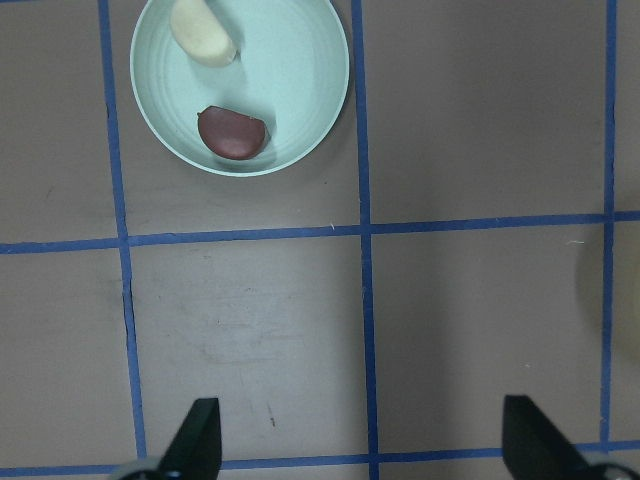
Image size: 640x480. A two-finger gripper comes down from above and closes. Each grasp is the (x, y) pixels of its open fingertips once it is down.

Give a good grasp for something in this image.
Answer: [[223, 166], [243, 107]]

